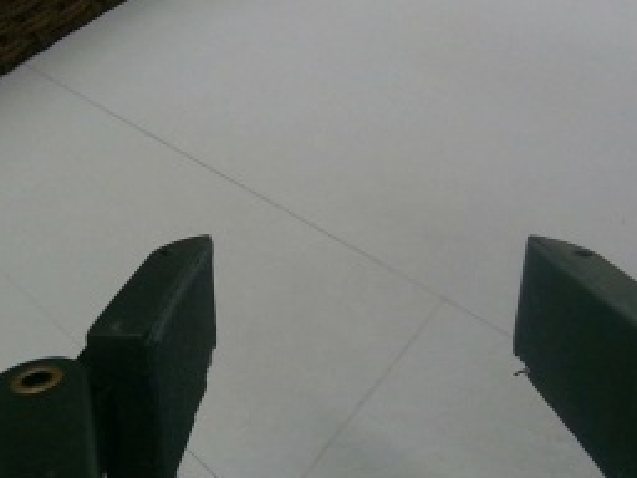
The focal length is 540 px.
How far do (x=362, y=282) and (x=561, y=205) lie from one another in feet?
0.274

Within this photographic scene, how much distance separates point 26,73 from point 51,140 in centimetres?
7.3

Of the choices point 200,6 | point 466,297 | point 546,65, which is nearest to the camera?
point 466,297

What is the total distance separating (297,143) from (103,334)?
190mm

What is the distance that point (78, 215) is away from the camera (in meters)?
0.236

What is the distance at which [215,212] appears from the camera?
22.7 centimetres

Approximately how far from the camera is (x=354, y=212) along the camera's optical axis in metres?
0.218

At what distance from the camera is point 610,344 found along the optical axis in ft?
0.248

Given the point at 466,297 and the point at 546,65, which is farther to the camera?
the point at 546,65

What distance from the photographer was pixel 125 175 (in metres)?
0.249

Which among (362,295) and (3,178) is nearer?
(362,295)

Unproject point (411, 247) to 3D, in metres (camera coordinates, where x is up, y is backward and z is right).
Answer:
(-0.003, -0.204, 0.035)

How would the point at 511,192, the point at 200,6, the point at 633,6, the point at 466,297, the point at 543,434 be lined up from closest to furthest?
1. the point at 543,434
2. the point at 466,297
3. the point at 511,192
4. the point at 633,6
5. the point at 200,6

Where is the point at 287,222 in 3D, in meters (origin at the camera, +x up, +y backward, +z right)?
(0.006, -0.219, -0.013)

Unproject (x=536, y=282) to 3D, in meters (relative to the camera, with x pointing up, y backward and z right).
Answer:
(-0.008, -0.095, 0.038)

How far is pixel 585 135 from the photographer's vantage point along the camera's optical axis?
230 mm

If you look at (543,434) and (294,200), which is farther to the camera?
(294,200)

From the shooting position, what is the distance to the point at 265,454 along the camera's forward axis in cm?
16.2

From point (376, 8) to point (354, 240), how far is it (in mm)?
170

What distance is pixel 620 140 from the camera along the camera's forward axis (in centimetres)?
22.5

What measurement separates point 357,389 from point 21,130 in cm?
22.6

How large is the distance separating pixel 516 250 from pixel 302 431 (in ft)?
0.329

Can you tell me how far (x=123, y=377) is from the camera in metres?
0.069
